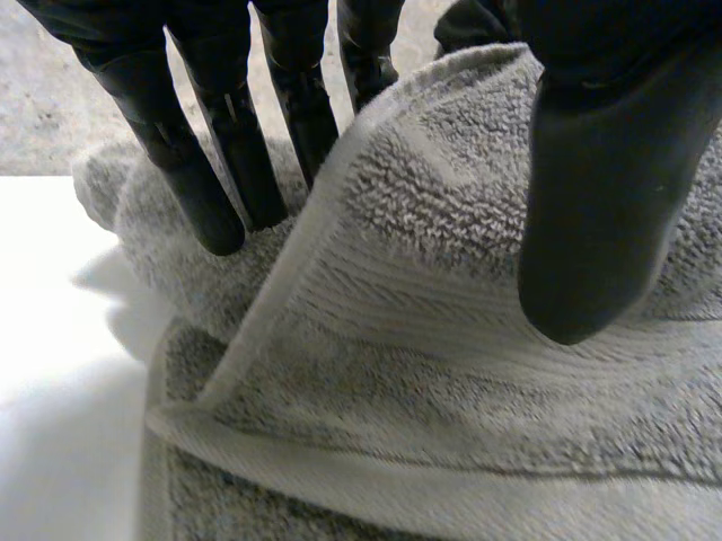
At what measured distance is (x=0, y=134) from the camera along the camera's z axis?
1.753ft

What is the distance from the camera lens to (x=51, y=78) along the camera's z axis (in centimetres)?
55.6

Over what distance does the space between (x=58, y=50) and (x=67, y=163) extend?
5.53 inches

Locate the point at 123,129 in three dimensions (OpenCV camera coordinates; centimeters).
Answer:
(-34.4, -21.0, 63.3)

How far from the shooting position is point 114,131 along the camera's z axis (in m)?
0.626

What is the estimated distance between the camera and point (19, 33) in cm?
52.2

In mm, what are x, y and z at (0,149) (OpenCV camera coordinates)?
(-443, -154, 538)

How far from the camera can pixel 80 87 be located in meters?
0.581

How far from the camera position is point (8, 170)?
0.549 metres

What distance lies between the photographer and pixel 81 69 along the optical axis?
577mm

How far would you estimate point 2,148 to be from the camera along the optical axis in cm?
53.9

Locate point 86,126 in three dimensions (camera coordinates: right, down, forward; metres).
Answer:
(-0.377, -0.202, 0.600)

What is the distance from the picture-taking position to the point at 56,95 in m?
0.565
